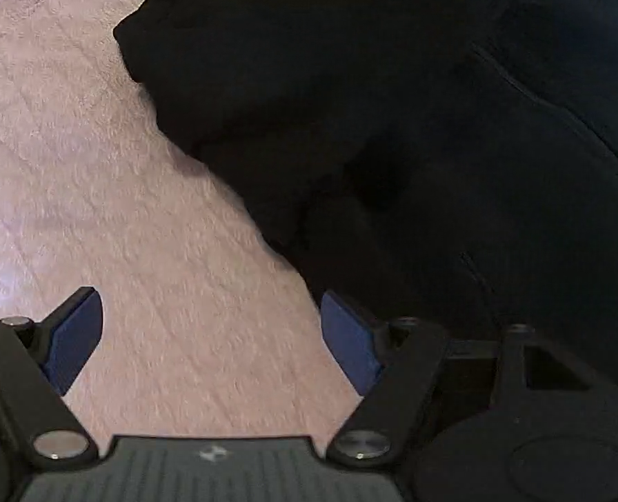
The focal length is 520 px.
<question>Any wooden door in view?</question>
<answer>no</answer>
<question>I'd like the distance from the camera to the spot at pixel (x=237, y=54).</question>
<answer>The depth at the spot at pixel (x=237, y=54) is 353 mm.</answer>
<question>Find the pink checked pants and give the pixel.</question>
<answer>I don't see any pink checked pants in this image.</answer>
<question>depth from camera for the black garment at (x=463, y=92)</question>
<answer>Looking through the camera, the black garment at (x=463, y=92) is about 338 mm away.</answer>
